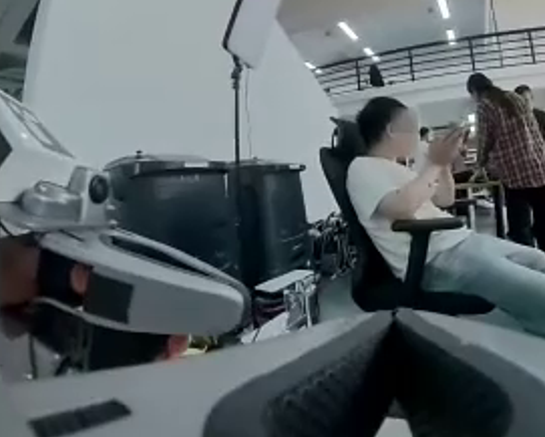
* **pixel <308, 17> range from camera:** 598 cm
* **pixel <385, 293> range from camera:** 110 cm
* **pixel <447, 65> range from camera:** 482 cm
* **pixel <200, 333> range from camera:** 16 cm
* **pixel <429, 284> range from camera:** 96 cm
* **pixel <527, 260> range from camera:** 93 cm
